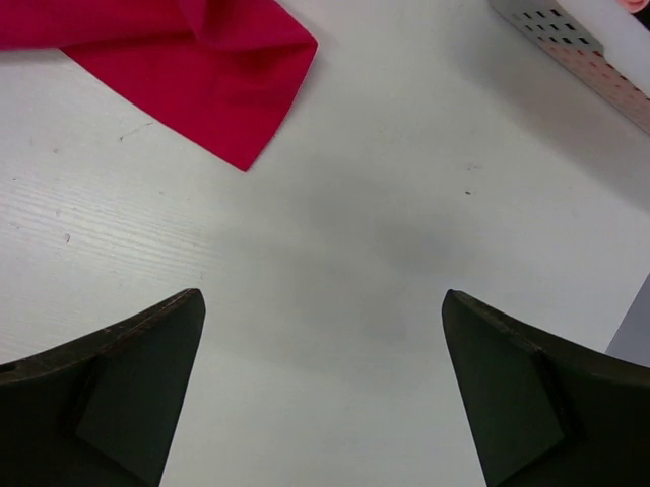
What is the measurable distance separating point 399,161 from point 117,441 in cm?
21.3

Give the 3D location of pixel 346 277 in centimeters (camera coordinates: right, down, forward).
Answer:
(1.7, 2.4, 26.7)

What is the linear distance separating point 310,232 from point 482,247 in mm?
122

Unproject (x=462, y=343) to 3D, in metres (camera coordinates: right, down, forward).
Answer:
(0.045, 0.032, 0.126)

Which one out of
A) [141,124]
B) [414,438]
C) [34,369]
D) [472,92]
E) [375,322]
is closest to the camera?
[34,369]

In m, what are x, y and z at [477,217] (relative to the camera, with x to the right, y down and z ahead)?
(0.107, -0.017, 0.272)

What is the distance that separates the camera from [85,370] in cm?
7.8

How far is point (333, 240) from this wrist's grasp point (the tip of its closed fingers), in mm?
113

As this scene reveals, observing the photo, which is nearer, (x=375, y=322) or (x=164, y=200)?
(x=164, y=200)

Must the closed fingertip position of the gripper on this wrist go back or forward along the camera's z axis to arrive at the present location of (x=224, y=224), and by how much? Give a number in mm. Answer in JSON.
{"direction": "forward", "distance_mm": 96}

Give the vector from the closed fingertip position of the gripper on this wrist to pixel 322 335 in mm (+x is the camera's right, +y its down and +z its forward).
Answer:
(1, 43, 125)

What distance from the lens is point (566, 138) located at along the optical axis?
0.881 feet

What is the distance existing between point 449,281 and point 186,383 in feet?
0.660

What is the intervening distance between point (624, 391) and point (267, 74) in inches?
8.60

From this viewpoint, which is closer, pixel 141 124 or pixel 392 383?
pixel 141 124

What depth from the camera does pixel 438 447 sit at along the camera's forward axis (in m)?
0.315

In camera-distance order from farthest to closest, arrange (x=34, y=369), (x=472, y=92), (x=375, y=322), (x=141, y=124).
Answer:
(x=375, y=322) → (x=472, y=92) → (x=141, y=124) → (x=34, y=369)

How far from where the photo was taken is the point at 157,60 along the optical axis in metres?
0.210

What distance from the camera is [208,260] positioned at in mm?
249

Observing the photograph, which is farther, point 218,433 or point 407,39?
point 218,433

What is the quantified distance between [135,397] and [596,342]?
346 mm

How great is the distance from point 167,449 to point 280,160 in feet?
0.551

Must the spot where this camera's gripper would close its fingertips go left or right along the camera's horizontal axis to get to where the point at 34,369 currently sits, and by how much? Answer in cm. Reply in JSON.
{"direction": "left", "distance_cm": 5.4}

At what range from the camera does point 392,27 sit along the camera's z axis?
23.3 centimetres

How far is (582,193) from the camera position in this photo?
11.07 inches

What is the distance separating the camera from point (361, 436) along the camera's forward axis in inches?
11.83

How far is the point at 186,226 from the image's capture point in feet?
0.793
